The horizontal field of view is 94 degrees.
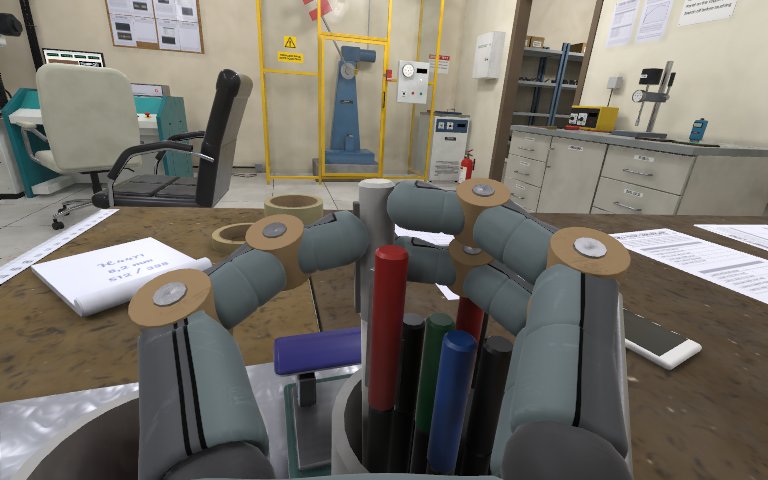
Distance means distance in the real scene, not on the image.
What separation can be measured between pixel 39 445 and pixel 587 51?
363.4cm

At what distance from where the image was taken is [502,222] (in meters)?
0.08

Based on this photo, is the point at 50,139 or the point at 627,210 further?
the point at 50,139

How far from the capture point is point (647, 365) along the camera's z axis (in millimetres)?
337

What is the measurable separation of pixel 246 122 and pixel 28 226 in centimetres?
254.5

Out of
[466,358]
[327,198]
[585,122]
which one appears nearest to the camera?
[466,358]

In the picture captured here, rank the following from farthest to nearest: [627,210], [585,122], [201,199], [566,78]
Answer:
[566,78], [585,122], [627,210], [201,199]

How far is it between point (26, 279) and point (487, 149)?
4445mm

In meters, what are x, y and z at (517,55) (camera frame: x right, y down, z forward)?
(1.429, -1.975, 3.849)

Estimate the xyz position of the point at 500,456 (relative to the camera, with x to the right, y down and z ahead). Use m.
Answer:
(0.021, 0.039, 0.065)

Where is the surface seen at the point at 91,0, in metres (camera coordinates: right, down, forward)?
(-3.055, -2.502, 3.756)

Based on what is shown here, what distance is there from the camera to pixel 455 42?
15.944 feet

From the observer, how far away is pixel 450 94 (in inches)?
200.59

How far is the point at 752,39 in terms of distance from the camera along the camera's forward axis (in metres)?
1.89

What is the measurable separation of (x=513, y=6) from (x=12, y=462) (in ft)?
15.36

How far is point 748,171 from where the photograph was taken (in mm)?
1727

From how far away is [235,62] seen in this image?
428.5 cm

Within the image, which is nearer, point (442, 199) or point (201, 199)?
point (442, 199)

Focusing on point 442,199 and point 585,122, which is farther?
point 585,122

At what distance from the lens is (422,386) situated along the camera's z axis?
11.4 cm

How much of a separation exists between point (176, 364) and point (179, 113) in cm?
456.7

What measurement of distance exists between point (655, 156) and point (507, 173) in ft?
4.02

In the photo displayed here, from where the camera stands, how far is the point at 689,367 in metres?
0.34
